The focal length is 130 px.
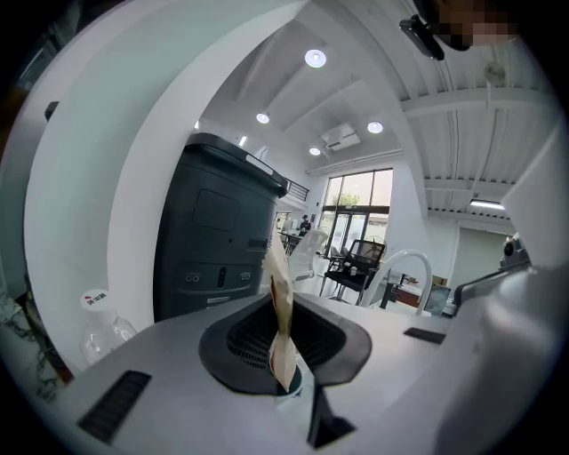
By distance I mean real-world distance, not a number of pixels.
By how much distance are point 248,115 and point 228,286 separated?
625.6 centimetres

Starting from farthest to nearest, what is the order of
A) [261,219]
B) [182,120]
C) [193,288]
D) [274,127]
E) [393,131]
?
[274,127] > [393,131] > [261,219] > [193,288] > [182,120]

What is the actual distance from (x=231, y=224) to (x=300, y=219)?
6.45 m

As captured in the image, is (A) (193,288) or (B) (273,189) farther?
(B) (273,189)

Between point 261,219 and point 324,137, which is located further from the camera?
point 324,137

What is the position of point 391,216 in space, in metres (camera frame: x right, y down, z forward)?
(3.695, -0.376, 3.787)

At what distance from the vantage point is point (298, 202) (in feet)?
22.25

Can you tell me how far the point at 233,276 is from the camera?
0.52 meters

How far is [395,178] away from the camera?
384.1 cm

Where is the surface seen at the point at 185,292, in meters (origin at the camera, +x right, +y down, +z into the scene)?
(-0.336, 0.228, 0.380)

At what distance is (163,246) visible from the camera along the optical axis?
0.33 meters

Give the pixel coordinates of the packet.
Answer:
(278, 267)

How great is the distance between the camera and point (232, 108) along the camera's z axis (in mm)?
4008

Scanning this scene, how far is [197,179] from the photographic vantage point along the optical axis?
369mm

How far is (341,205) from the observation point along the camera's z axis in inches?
222.60

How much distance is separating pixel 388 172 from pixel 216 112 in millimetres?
6997

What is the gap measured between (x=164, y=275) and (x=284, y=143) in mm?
6635

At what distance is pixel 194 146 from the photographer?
33.2 cm
